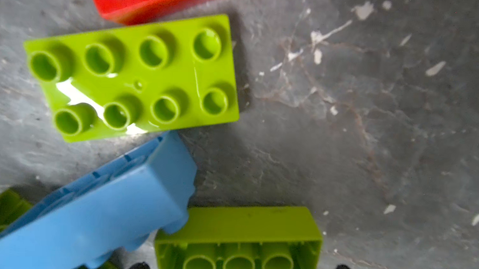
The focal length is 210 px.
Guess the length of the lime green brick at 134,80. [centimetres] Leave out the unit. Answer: 6.2
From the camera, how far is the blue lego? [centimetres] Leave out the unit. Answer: 6.3
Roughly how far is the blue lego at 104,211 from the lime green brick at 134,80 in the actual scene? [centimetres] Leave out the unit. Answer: 4.0
